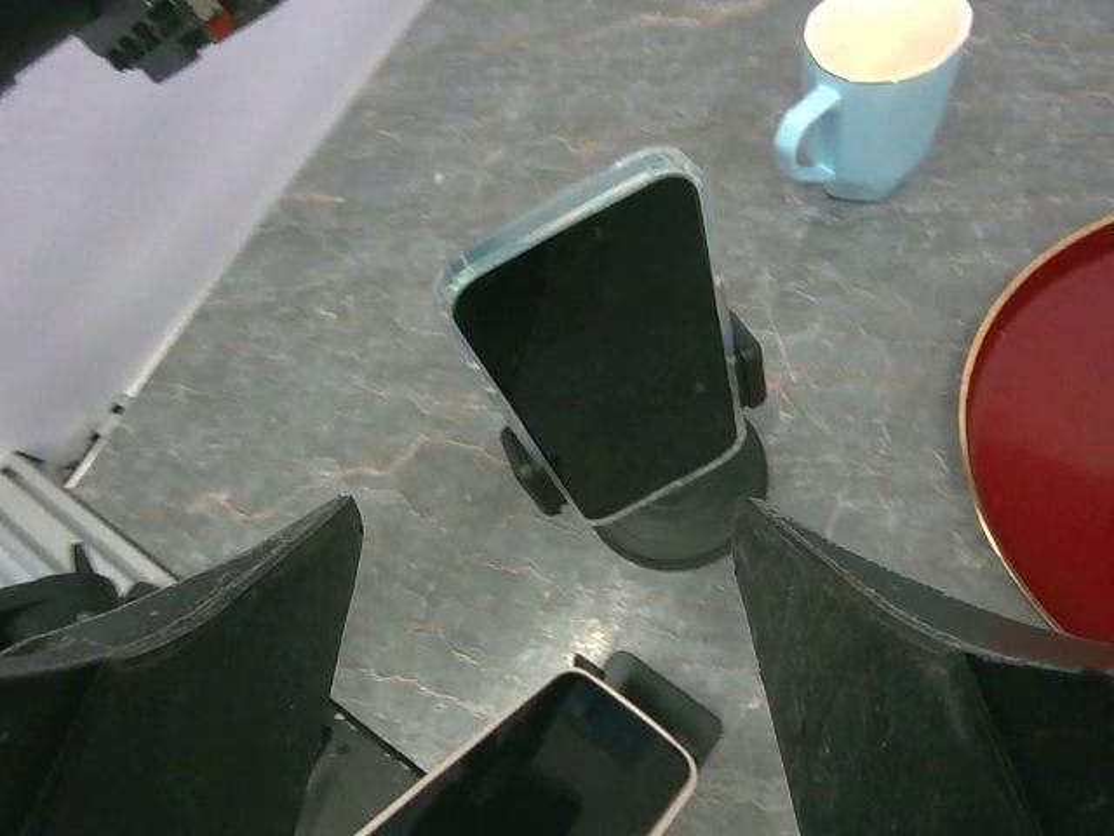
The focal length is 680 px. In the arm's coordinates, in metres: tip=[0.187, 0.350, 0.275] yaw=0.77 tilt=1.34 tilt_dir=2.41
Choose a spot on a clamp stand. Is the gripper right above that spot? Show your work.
Clamp stand: pixel (679, 532)
Going straight down, the gripper lands at: (689, 658)
Error right in the image ≈ 0.003 m
Error up in the image ≈ 0.067 m
Image right, in the arm's axes = (cos(yaw), sin(yaw)) = (cos(0.77), sin(0.77)) = (0.718, 0.696)
Image up, in the arm's axes = (-sin(yaw), cos(yaw)) = (-0.696, 0.718)
Move = error right × image right + error up × image up = 0.003 × (0.718, 0.696) + 0.067 × (-0.696, 0.718) = (-0.044, 0.050) m
New position = tip + move = (0.187, 0.350) + (-0.044, 0.050) = (0.143, 0.400) m
Length of the move = √((-0.044)² + 0.050²) = 0.067 m
Lined up (within 0.02 m)? 0.067 ≥ 0.02, so no
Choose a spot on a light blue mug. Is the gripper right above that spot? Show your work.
Light blue mug: pixel (879, 56)
Going straight down, the gripper lands at: (689, 658)
Error right in the image ≈ 0.154 m
Error up in the image ≈ 0.320 m
Image right, in the arm's axes = (cos(yaw), sin(yaw)) = (cos(0.77), sin(0.77)) = (0.718, 0.696)
Image up, in the arm's axes = (-sin(yaw), cos(yaw)) = (-0.696, 0.718)
Move = error right × image right + error up × image up = 0.154 × (0.718, 0.696) + 0.320 × (-0.696, 0.718) = (-0.112, 0.337) m
New position = tip + move = (0.187, 0.350) + (-0.112, 0.337) = (0.075, 0.687) m
Length of the move = √((-0.112)² + 0.337²) = 0.355 m
Lined up (within 0.02 m)? 0.355 ≥ 0.02, so no
